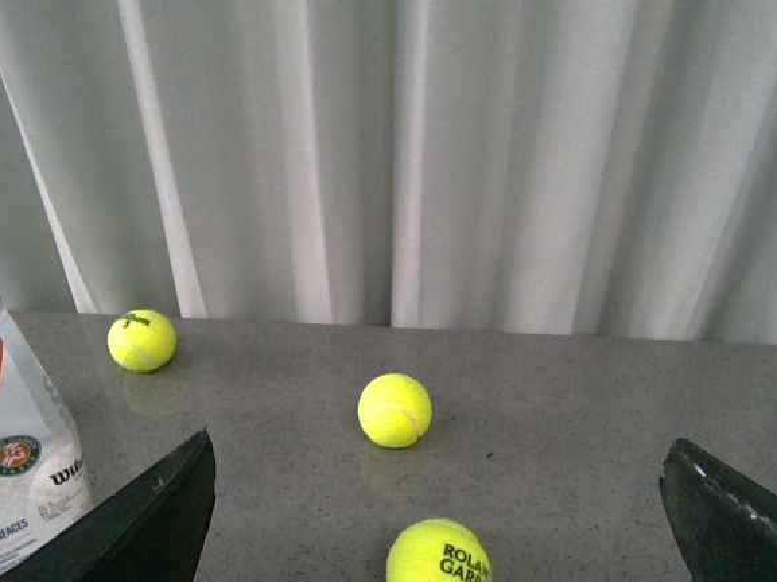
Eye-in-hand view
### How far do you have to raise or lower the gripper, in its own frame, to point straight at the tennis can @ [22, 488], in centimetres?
Move the gripper 14.1 cm down.

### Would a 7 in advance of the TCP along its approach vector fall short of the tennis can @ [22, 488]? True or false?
false

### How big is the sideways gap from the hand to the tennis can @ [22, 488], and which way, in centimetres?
Roughly 19.9 cm to the left.

